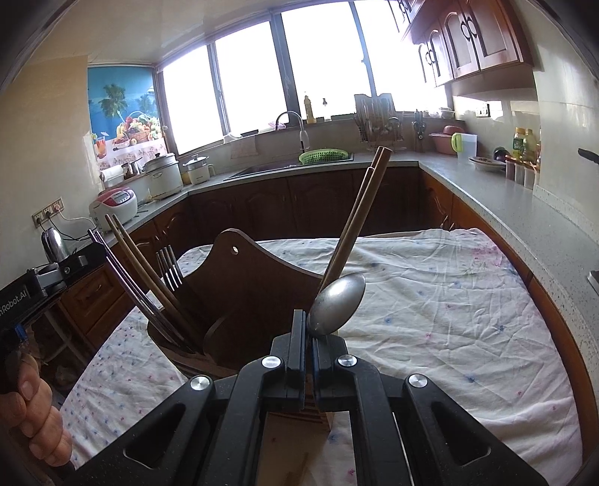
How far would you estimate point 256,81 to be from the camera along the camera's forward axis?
4.628 feet

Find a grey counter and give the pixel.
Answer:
(505, 194)

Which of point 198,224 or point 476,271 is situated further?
point 198,224

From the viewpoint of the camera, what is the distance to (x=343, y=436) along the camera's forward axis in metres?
0.163

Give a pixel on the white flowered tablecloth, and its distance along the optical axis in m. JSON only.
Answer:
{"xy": [449, 299], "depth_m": 0.278}

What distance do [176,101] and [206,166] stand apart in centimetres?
96.7

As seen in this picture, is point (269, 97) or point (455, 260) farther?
point (269, 97)

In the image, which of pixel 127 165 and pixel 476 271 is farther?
pixel 127 165

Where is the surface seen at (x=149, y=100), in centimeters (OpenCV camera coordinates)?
(-144.8, -146.7, 141.9)

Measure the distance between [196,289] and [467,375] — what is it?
0.945 ft

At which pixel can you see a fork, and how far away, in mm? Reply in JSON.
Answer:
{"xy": [170, 269], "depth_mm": 178}

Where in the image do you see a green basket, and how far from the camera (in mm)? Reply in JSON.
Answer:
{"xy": [324, 155], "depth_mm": 1151}

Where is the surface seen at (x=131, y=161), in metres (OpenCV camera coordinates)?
(-1.413, -0.774, 1.371)

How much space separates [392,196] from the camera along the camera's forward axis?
1.073 m

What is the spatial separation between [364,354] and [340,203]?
1.006m

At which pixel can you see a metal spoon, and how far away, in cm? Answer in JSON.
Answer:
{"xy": [337, 304], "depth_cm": 9.7}

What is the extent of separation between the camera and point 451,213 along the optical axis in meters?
0.646

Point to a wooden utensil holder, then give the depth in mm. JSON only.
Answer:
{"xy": [247, 295], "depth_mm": 171}

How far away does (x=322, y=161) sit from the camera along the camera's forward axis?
1175mm

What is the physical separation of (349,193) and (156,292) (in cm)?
108.9

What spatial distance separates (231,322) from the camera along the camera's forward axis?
149 millimetres

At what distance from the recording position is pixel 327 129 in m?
1.407

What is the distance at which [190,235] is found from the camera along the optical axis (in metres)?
1.372
